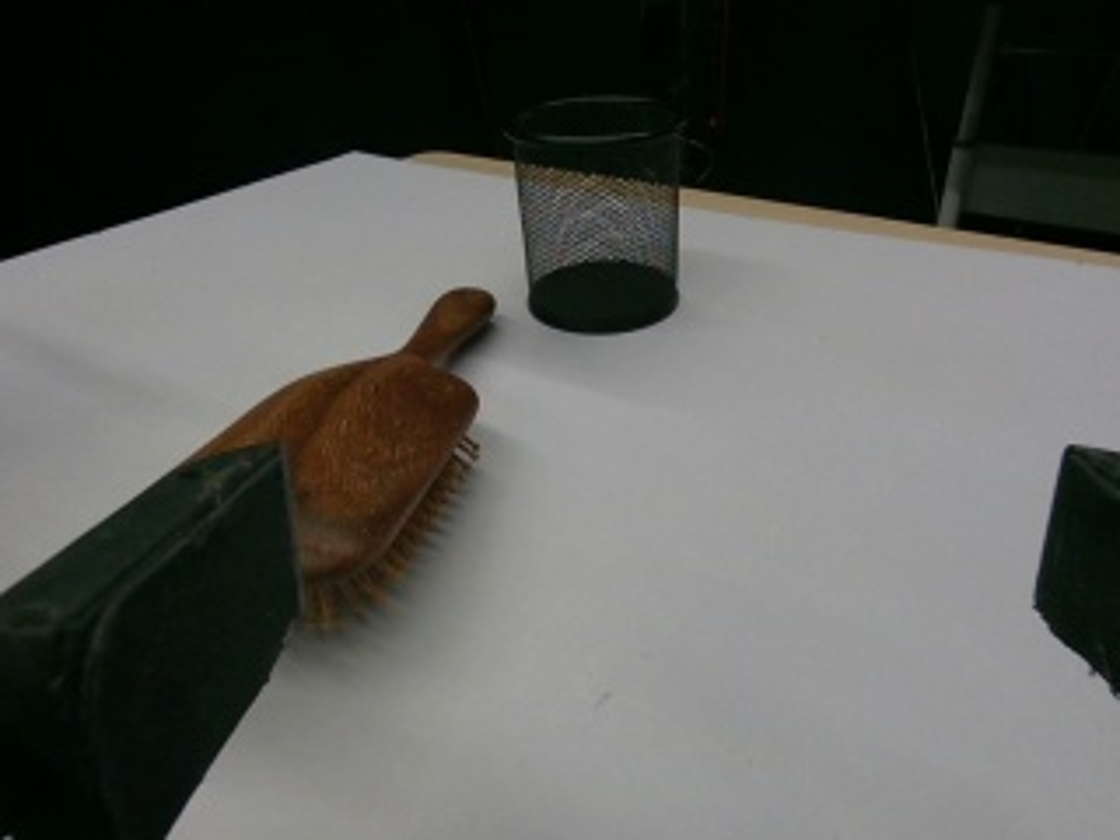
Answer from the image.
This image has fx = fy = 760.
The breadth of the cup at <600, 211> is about 7.8 cm.
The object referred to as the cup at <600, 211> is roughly 12.6 cm long.
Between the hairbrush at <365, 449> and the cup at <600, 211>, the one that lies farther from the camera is the cup.
